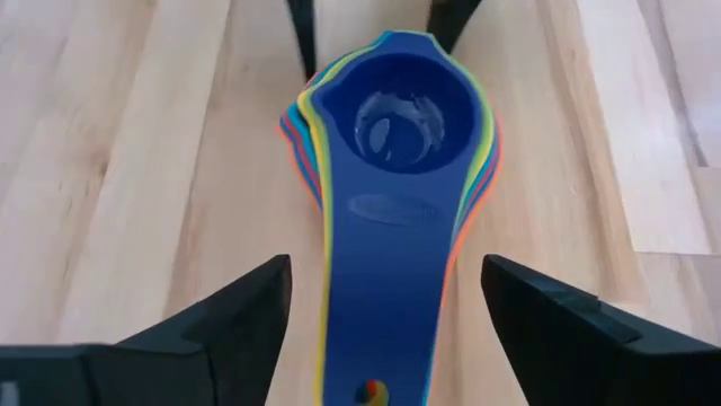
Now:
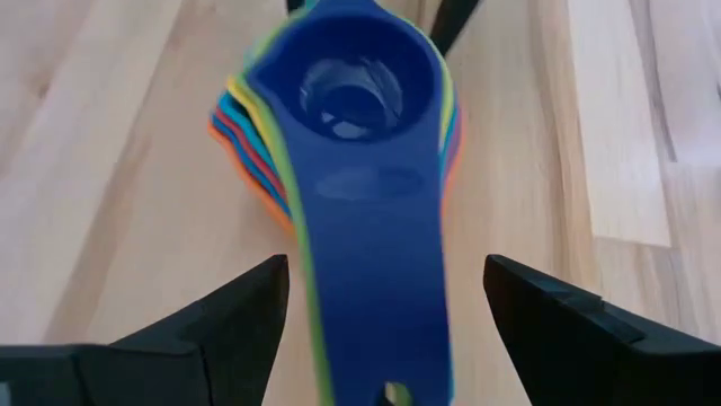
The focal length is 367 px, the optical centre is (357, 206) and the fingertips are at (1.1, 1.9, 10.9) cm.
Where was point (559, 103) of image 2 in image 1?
[585, 123]
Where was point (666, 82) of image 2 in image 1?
[686, 85]
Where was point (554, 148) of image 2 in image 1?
[587, 169]
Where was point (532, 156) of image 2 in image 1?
[566, 179]
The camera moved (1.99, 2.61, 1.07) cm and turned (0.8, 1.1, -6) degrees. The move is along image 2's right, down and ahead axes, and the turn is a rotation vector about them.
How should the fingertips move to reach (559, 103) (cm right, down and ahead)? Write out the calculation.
Same point in image 1: (585, 123)
Lens distortion: small
Without the rotation = (585, 123) rotated by (-0.8, -1.1, 6) degrees = (582, 153)
Disparity in y = 153 - 103 = 50 px
Pixels from centre = 153 - 206 = -53 px
Depth = (focal length * move down - pixels from centre * move ahead) / disparity = (367 * 2.61 - (-53) * 1.07) / 50 = (957.87 - (-56.71)) / 50 = 1014.58 / 50 = 20.3 cm
Right of the camera = (x - centre x) * depth / focal length = (559 - 357) * 20.3 / 367 = 11.2 cm
Down from the camera = (y - centre y) * depth / focal length = (103 - 206) * 20.3 / 367 = -5.7 cm
From the fingertips = (right, down, depth) - fingertips = (11.2, -5.7, 20.3) - (1.1, 1.9, 10.9) = (10.1, -7.6, 9.4) cm
Between the fingers? no
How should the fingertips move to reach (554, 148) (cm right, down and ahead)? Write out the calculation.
Same point in image 1: (587, 169)
Lens distortion: small
Without the rotation = (587, 169) rotated by (-0.8, -1.1, 6) degrees = (579, 198)
Disparity in y = 198 - 148 = 50 px
Pixels from centre = 198 - 206 = -8 px
Depth = (focal length * move down - pixels from centre * move ahead) / disparity = (367 * 2.61 - (-8) * 1.07) / 50 = (957.87 - (-8.56)) / 50 = 966.43 / 50 = 19.3 cm
Right of the camera = (x - centre x) * depth / focal length = (554 - 357) * 19.3 / 367 = 10.4 cm
Down from the camera = (y - centre y) * depth / focal length = (148 - 206) * 19.3 / 367 = -3.1 cm
From the fingertips = (right, down, depth) - fingertips = (10.4, -3.1, 19.3) - (1.1, 1.9, 10.9) = (9.3, -5.0, 8.4) cm
Between the fingers? no
